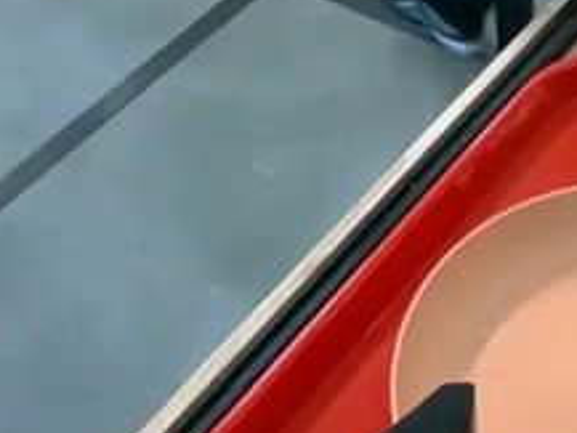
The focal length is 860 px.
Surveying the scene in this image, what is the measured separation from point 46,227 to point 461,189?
4.883 feet

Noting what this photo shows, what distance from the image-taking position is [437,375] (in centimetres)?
46.3

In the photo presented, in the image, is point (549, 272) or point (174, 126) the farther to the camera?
point (174, 126)

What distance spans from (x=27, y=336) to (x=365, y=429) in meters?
1.375

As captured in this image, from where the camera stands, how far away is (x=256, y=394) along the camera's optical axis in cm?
48.3

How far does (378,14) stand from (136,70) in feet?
1.894

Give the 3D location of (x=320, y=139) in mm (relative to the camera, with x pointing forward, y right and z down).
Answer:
(1884, 75, -162)

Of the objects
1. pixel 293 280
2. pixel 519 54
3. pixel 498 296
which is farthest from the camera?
pixel 519 54

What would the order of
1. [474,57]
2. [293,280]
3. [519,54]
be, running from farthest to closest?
[474,57] > [519,54] > [293,280]

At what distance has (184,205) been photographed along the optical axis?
6.096 feet

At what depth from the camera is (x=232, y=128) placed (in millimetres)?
1972

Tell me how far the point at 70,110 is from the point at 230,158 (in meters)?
0.442

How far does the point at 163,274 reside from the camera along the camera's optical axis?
1756 millimetres

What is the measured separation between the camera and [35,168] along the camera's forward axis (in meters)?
2.040

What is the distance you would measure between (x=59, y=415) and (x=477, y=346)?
1264 mm

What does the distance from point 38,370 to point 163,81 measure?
0.758 m

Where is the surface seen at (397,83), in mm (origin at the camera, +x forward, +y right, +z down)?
(1934, 244, -294)

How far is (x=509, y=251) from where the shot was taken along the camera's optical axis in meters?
0.495

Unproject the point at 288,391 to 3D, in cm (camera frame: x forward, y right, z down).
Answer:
(48.9, 0.1, 9.8)

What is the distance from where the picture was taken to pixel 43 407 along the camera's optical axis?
1.634m

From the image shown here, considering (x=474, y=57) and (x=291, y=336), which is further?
(x=474, y=57)

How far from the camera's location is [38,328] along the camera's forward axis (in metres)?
1.755

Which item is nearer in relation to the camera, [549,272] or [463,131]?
[549,272]
